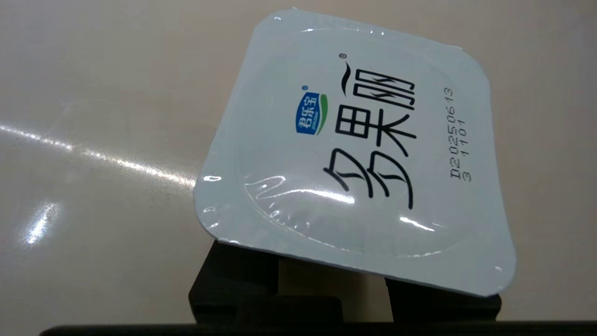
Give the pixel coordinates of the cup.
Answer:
[359,149]

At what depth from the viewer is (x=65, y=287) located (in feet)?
0.59

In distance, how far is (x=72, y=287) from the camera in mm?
178
